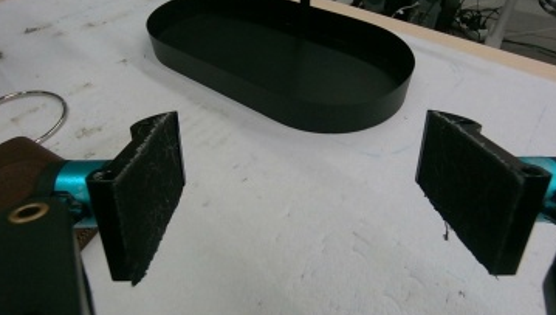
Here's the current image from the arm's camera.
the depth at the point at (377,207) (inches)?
Approximately 8.8 inches.

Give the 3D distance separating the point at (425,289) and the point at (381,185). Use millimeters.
Approximately 74 millimeters.

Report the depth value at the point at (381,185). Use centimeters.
Approximately 23.6 centimeters.

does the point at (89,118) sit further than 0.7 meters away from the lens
Nope.

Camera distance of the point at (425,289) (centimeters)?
Approximately 18.5 centimeters.

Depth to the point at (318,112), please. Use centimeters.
Approximately 26.0 centimeters.

